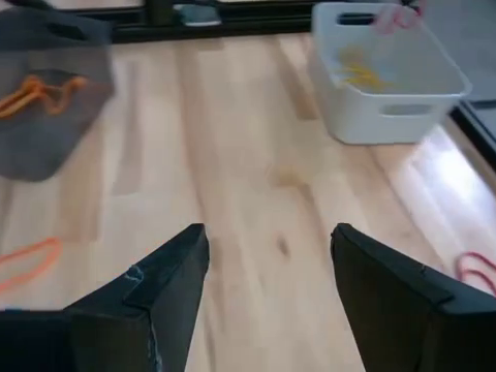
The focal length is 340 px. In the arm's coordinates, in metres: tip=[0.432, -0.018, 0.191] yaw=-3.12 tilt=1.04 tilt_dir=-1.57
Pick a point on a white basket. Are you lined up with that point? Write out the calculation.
White basket: at (391, 117)
Where the gripper would land, going straight down: (247, 365)
Error right in the image ~ 0.157 m
Error up in the image ~ 0.236 m
Image right, in the arm's axes = (cos(yaw), sin(yaw)) = (cos(-3.12), sin(-3.12)) = (-1.000, -0.022)
Image up, in the arm's axes = (-sin(yaw), cos(yaw)) = (0.022, -1.000)
Move = error right * image right + error up * image up = 0.157 * (-1.000, -0.022) + 0.236 * (0.022, -1.000) = (-0.152, -0.239) m
New position = tip + move = (0.432, -0.018) + (-0.152, -0.239) = (0.280, -0.257) m
Distance to move = sqrt((-0.152)**2 + (-0.239)**2) = 0.283 m
Lined up (within 0.02 m)? 0.283 >= 0.02, so no
